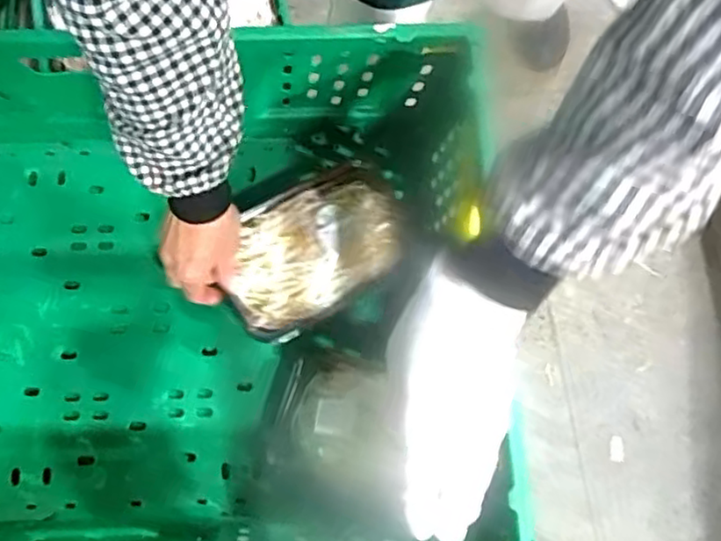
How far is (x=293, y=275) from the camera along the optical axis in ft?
2.063

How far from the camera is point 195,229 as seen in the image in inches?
20.99

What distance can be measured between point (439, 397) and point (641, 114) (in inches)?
7.22

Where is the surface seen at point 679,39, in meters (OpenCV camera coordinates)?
(0.134, -0.099, 0.304)

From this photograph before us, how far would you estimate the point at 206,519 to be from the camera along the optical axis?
0.643m

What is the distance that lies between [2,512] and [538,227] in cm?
56.9

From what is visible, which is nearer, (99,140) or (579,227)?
(579,227)

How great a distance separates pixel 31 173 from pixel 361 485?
0.463m

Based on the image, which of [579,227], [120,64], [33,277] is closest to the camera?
[579,227]

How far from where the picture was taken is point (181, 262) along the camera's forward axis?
0.553 metres

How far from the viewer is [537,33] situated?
4.353 ft

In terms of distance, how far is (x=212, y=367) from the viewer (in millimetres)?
671

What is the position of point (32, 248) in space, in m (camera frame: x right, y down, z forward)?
(-0.344, -0.024, 0.667)

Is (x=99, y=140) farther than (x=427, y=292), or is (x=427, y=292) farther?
(x=99, y=140)

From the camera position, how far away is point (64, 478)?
636 mm

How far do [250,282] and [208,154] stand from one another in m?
0.189

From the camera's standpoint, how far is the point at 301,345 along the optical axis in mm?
674

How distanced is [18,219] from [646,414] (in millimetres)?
1088

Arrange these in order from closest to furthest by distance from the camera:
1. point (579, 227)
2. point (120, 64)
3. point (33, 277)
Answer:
point (579, 227) < point (120, 64) < point (33, 277)

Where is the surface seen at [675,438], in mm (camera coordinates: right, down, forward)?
(540, 290, 1273)

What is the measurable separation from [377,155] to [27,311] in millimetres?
401

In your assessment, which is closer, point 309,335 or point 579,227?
point 579,227

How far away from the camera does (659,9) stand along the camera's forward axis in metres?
0.306
